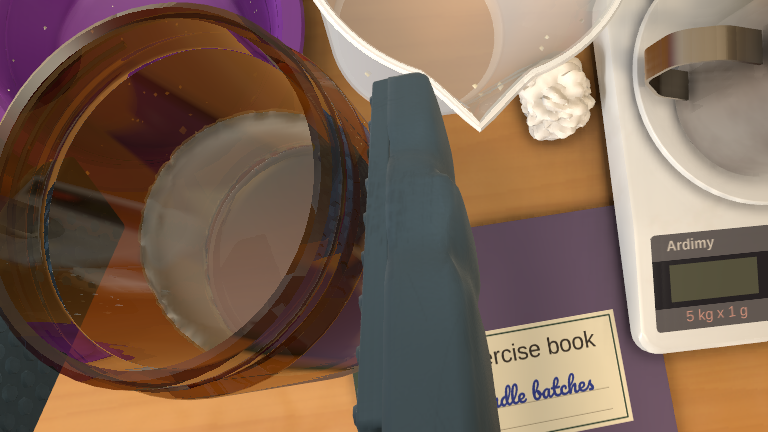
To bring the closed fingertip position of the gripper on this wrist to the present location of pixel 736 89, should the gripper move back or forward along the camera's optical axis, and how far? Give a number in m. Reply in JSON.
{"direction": "forward", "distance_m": 0.147}

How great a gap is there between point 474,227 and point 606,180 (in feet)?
0.262

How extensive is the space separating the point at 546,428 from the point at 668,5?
0.227 meters

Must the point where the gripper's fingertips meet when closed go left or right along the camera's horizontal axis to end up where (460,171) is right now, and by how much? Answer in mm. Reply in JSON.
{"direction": "right", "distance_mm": 41}

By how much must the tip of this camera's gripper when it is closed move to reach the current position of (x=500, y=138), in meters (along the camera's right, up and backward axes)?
(0.063, 0.024, -0.221)

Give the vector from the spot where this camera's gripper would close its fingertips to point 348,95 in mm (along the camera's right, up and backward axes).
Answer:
(-19, 46, -215)

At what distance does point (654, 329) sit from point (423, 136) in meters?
0.270

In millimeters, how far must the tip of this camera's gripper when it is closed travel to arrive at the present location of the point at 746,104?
213

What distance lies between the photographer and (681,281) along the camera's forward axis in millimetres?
336

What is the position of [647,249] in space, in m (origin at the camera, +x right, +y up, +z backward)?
(0.134, -0.017, -0.334)

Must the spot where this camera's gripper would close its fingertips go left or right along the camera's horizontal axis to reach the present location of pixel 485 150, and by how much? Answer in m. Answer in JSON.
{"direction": "right", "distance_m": 0.055}

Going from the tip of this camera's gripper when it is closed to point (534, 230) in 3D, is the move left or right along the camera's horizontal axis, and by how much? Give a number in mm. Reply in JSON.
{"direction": "right", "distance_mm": 80}

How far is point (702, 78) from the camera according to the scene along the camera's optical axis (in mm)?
305

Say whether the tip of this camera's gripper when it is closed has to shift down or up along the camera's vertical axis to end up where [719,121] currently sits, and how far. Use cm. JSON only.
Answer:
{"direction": "up", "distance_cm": 2.5}

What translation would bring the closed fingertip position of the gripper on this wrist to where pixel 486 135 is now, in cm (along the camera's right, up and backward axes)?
(5.6, 2.5, -22.1)

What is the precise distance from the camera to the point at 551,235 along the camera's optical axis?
351mm

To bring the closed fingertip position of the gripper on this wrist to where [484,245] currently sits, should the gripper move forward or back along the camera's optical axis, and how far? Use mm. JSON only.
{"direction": "forward", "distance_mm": 212}

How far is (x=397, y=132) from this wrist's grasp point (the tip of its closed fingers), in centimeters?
2.3

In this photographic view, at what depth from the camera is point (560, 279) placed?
1.146 feet

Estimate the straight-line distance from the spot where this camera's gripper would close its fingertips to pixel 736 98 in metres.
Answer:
0.215
